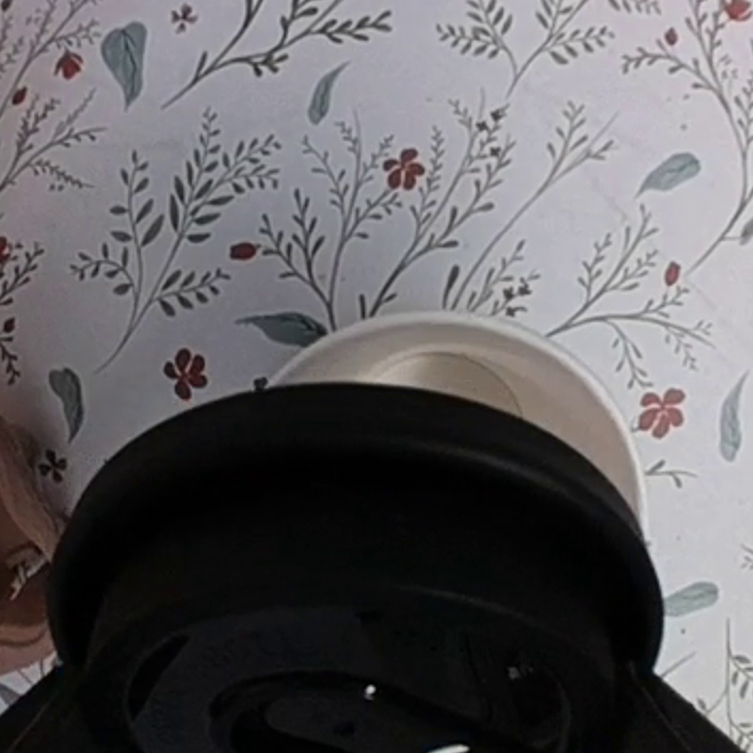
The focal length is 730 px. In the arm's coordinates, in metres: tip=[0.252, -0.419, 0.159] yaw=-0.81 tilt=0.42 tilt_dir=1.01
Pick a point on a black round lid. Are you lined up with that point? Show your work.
Black round lid: pixel (359, 630)
Where the gripper would land: (350, 709)
Offset right in the picture ≈ 0.003 m
Offset up in the picture ≈ 0.022 m
Picture right, in the arm's axes = (cos(yaw), sin(yaw)) = (cos(-0.81), sin(-0.81)) = (0.689, -0.724)
Picture up, in the arm's axes = (-sin(yaw), cos(yaw)) = (0.724, 0.689)
Move = offset right × picture right + offset up × picture up = 0.003 × (0.689, -0.724) + 0.022 × (0.724, 0.689) = (0.018, 0.013) m
New position = tip + move = (0.252, -0.419) + (0.018, 0.013) = (0.270, -0.406) m
Distance to move = √(0.018² + 0.013²) = 0.022 m
Lined up (within 0.02 m)? 0.022 ≥ 0.02, so no
